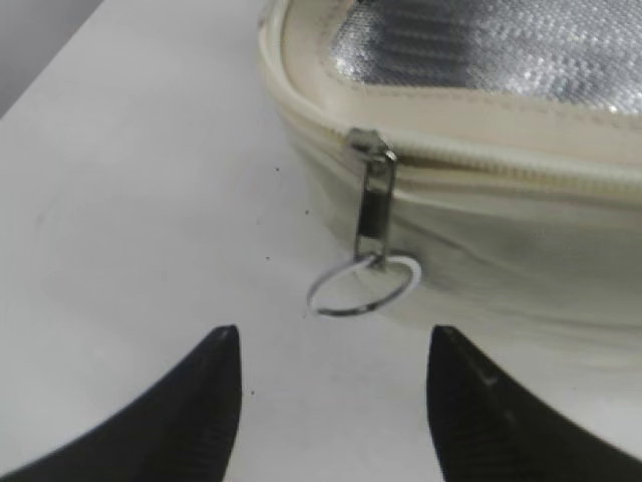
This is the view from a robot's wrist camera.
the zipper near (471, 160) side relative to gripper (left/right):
right
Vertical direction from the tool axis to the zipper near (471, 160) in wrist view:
up
